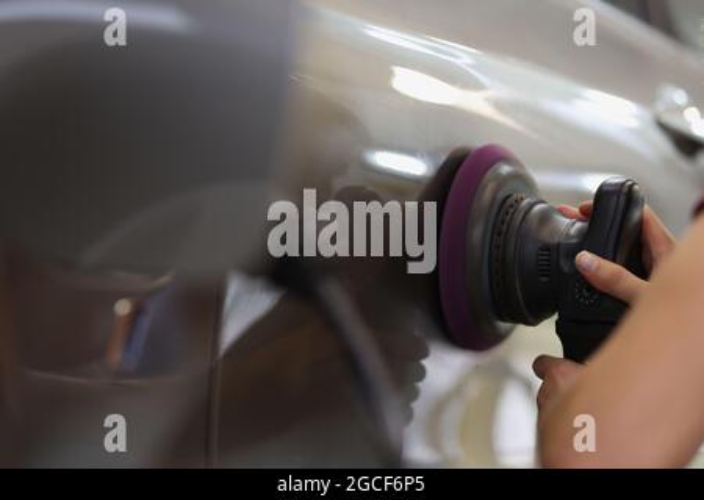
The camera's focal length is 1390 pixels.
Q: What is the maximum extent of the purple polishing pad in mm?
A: 153 mm
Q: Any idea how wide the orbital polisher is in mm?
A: 163 mm
